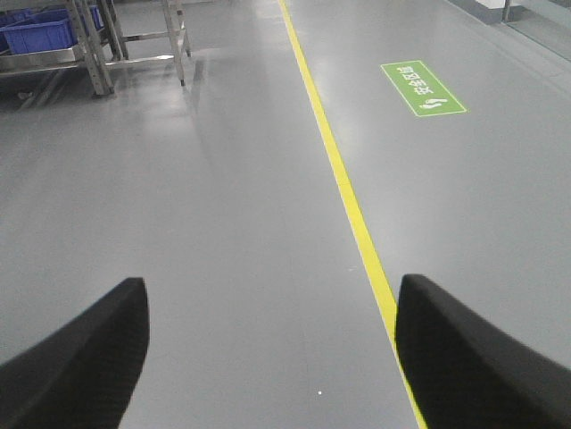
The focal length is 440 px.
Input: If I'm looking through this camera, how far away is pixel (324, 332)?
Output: The depth is 1277mm.
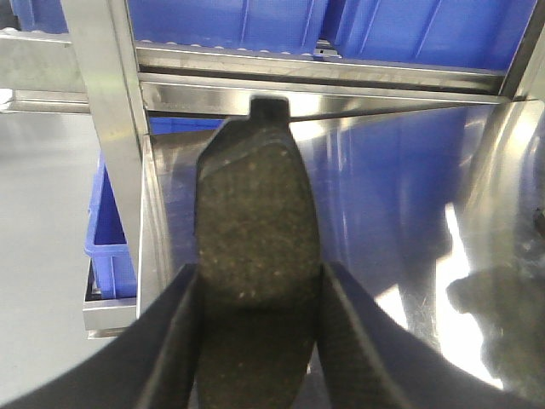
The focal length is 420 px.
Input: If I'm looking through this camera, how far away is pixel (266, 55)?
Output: The depth is 594mm.
